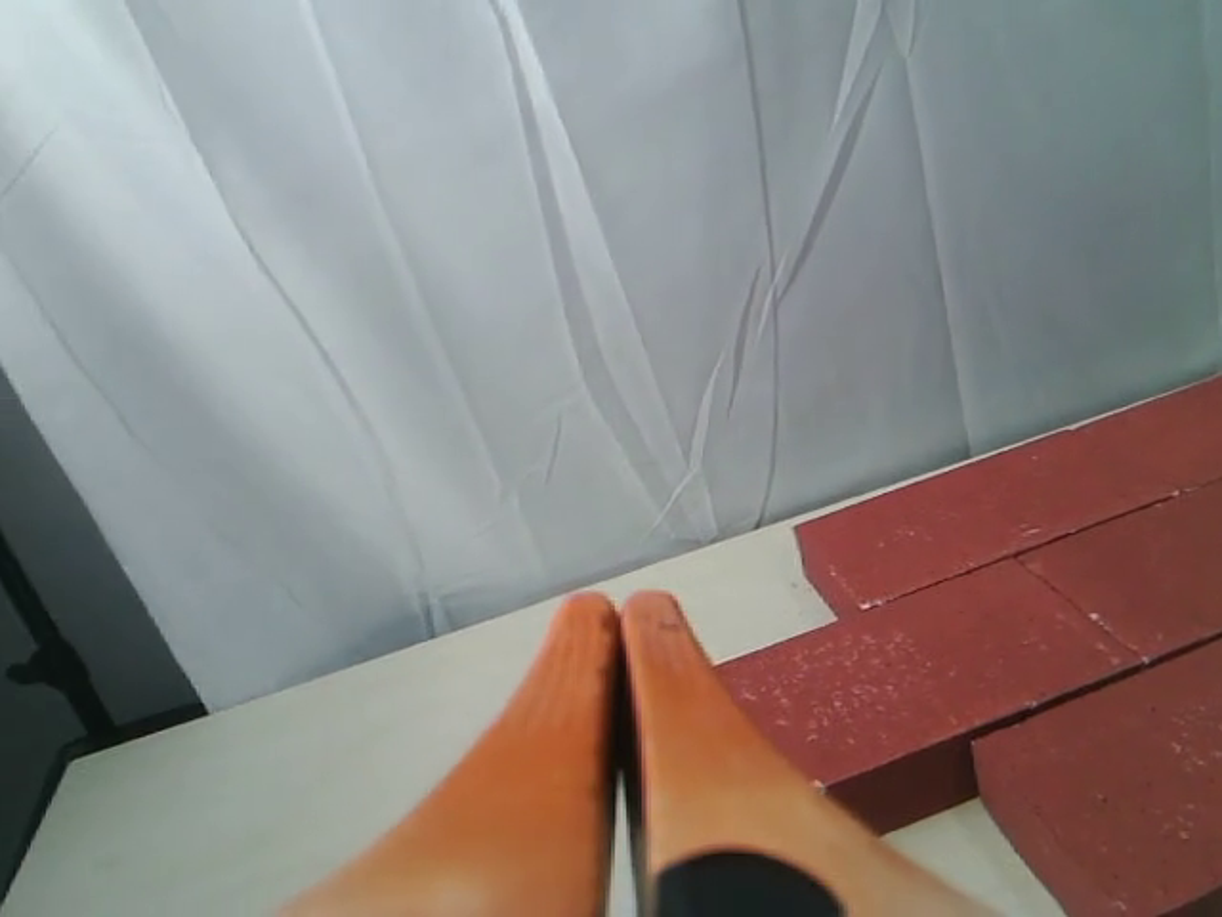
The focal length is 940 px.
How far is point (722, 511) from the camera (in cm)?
83.5
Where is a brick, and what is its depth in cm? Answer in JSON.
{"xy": [875, 702], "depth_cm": 54.5}
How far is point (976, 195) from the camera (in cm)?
77.4
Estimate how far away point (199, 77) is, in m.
0.625
